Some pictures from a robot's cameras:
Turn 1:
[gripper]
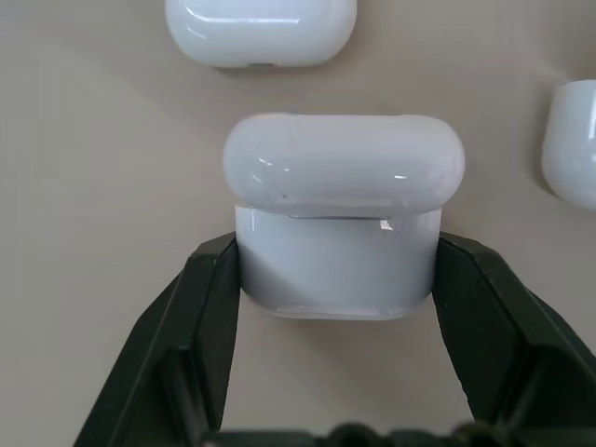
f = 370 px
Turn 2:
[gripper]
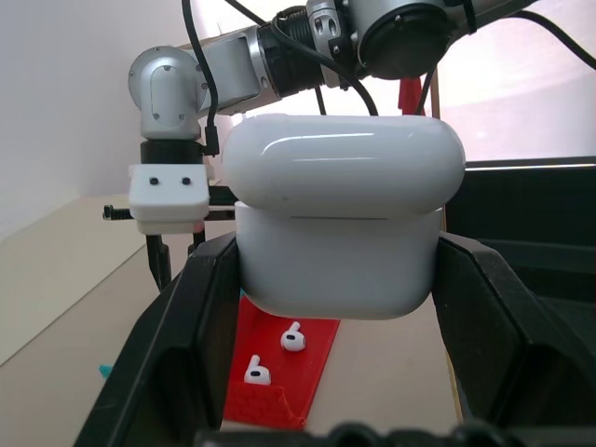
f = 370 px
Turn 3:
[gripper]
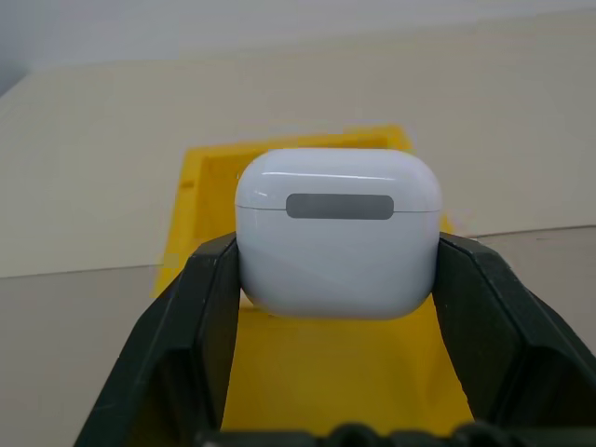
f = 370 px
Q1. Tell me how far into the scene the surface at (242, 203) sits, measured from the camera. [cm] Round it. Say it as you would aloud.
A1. Nine centimetres.

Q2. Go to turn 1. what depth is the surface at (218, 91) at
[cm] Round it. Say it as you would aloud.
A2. Nine centimetres.

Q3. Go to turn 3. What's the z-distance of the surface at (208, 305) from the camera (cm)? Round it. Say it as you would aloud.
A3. Seven centimetres.

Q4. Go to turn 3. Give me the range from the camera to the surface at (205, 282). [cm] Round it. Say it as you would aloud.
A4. Seven centimetres.

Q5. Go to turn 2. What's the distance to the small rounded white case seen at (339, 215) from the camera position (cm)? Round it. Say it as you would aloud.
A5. Eight centimetres.

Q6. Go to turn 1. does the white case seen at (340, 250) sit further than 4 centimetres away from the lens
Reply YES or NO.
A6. YES.

